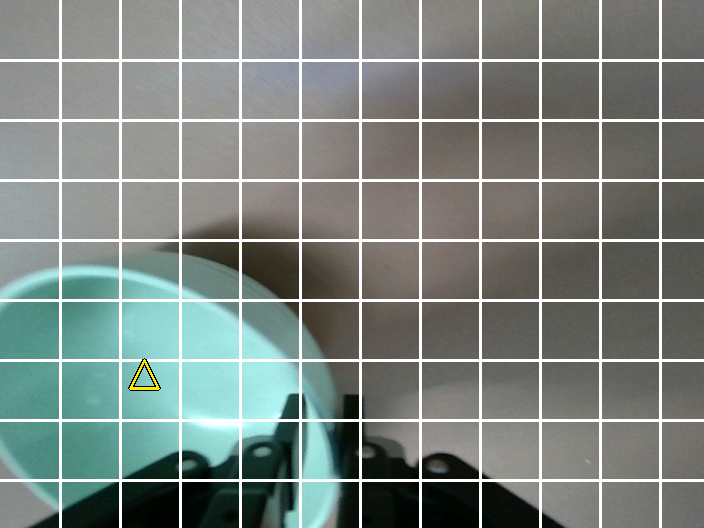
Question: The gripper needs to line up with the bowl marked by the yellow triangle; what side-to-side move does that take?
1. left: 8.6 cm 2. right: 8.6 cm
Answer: 1

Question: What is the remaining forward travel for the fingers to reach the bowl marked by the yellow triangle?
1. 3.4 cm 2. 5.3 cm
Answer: 1

